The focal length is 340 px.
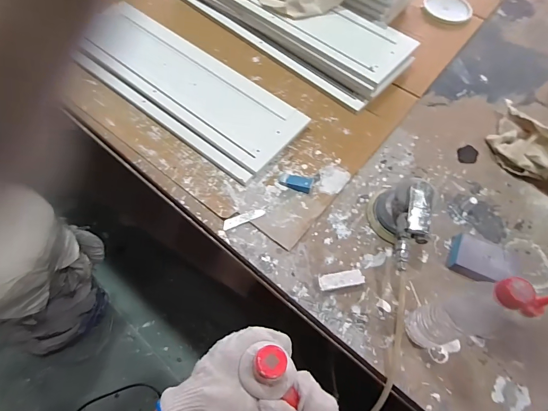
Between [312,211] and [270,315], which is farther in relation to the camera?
[270,315]

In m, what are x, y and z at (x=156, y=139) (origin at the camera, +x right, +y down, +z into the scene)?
(-0.246, -0.137, 0.702)

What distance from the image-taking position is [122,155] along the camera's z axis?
2.262 feet

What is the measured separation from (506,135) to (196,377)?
769mm

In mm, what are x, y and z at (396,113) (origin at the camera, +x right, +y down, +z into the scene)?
(264, -200, 791)

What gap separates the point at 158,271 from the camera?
1.370 m

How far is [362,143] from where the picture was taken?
74.5 cm

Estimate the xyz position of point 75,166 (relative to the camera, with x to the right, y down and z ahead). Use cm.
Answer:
(-83.8, -16.3, 138.6)

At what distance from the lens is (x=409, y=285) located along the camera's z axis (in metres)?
0.609

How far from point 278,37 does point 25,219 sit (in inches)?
28.80

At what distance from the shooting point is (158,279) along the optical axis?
136.3 centimetres

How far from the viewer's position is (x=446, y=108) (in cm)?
82.5

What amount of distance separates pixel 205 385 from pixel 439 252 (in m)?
0.478

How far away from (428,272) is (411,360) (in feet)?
0.515

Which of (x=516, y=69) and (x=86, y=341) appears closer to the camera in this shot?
(x=516, y=69)

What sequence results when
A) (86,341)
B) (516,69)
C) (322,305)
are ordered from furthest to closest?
(86,341)
(516,69)
(322,305)

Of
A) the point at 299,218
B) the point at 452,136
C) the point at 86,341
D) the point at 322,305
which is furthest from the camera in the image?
the point at 86,341

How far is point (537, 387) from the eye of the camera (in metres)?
0.551

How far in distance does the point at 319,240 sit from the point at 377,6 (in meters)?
0.575

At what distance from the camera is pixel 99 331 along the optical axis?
1.207 meters

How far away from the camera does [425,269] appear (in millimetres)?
627

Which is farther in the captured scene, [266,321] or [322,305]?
[266,321]

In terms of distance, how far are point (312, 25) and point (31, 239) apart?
817 millimetres
